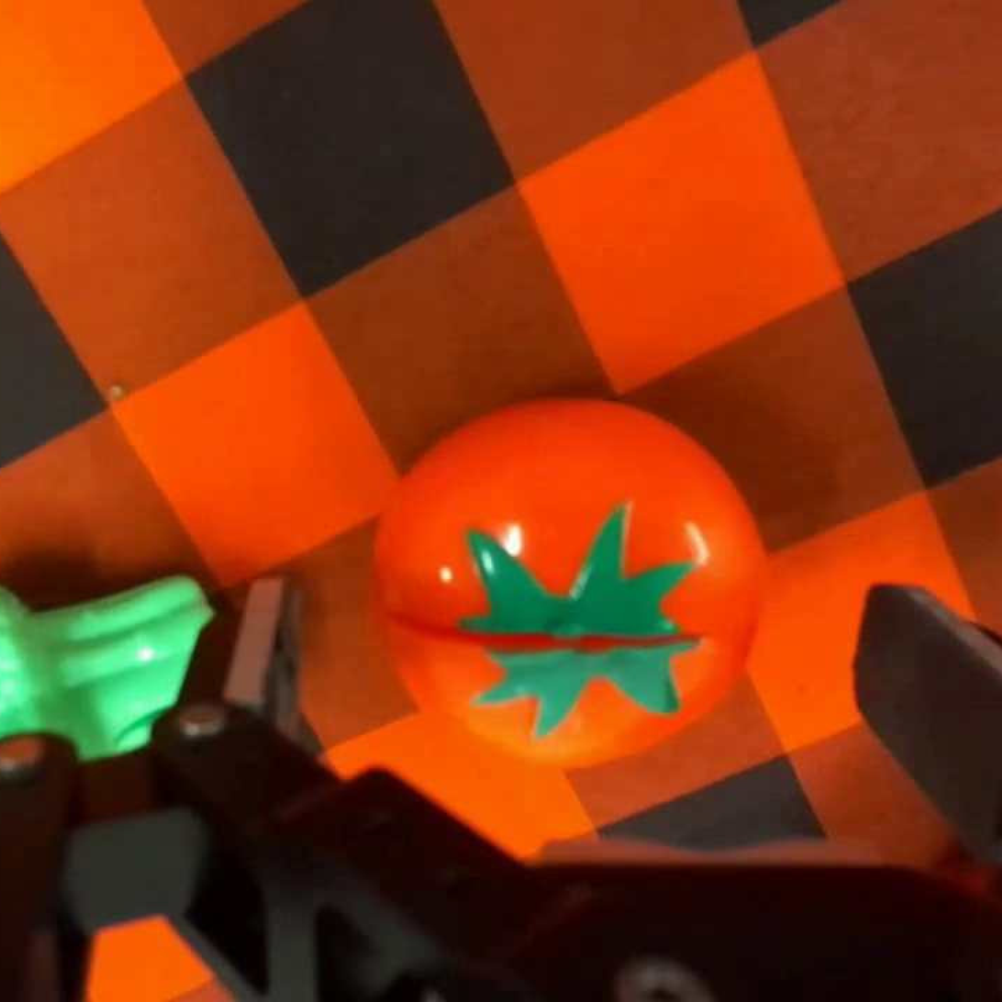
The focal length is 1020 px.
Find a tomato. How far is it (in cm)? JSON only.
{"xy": [568, 551], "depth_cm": 14.1}
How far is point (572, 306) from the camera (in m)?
0.172
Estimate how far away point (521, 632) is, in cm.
14.5
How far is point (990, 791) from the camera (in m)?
0.129
